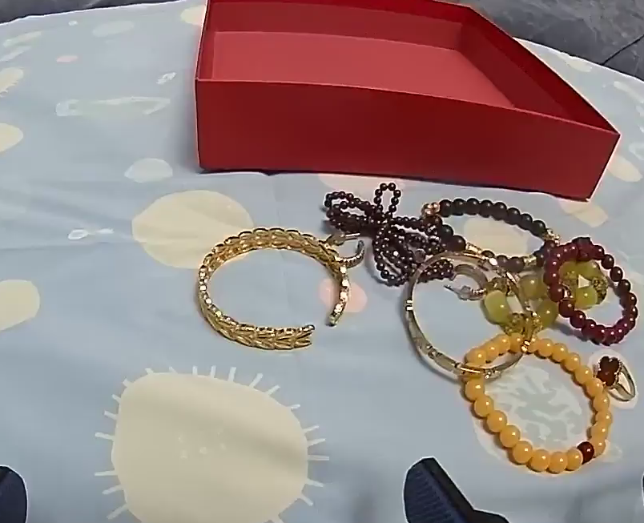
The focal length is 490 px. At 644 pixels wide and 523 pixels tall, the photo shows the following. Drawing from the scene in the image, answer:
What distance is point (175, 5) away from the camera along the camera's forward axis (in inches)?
18.82

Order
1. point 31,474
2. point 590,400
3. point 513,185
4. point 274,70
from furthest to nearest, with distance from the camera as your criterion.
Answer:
point 274,70 > point 513,185 > point 590,400 > point 31,474

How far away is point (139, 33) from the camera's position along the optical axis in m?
0.404

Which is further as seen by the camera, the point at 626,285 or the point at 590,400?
the point at 626,285

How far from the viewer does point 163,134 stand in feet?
0.877

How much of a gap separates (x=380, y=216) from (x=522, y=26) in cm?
98.4

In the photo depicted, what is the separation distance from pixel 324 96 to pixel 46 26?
15.69 inches

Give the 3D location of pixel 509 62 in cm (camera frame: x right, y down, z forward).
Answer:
(16.1, -16.4, 36.4)

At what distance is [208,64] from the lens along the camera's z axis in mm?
324

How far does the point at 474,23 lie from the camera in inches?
16.14

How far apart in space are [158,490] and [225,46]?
0.356 meters

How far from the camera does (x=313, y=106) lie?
0.739 feet

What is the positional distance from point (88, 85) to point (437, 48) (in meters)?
0.317

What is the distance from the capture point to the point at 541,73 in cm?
32.2

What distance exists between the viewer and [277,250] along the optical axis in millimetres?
209

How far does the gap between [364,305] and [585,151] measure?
0.575 feet

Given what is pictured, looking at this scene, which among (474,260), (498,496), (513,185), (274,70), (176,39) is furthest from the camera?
(176,39)

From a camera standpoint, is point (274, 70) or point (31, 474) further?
point (274, 70)

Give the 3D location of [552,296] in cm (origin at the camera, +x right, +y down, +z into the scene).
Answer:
(10.1, 1.2, 19.8)

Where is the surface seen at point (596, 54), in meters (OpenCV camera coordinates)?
(0.683, -0.504, 0.983)

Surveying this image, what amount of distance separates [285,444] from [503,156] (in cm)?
19.4

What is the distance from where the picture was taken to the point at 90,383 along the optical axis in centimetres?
14.9

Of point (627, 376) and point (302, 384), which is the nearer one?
point (302, 384)
